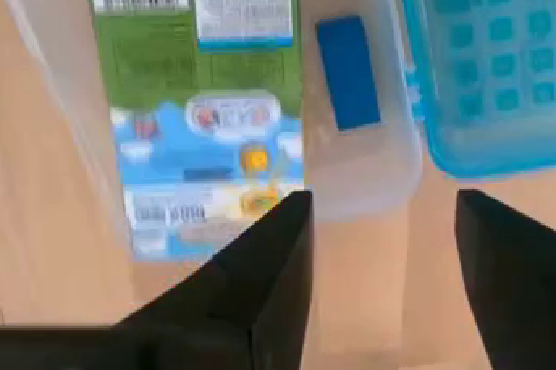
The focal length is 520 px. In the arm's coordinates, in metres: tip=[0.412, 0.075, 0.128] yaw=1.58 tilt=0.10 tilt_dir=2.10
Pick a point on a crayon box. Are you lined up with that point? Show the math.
Crayon box: pixel (196, 100)
Spot straight below the gripper: (327, 82)
Gap right in the image ≈ -0.051 m
Gap up in the image ≈ 0.002 m
Image right, in the arm's axes = (cos(yaw), sin(yaw)) = (cos(1.58), sin(1.58)) = (-0.009, 1.000)
Image up, in the arm's axes = (-sin(yaw), cos(yaw)) = (-1.000, -0.009)
Move = gap right × image right + gap up × image up = -0.051 × (-0.009, 1.000) + 0.002 × (-1.000, -0.009) = (-0.002, -0.051) m
New position = tip + move = (0.412, 0.075) + (-0.002, -0.051) = (0.410, 0.024) m
Length of the move = √((-0.002)² + (-0.051)²) = 0.051 m
Lined up (within 0.02 m)? 0.051 ≥ 0.02, so no
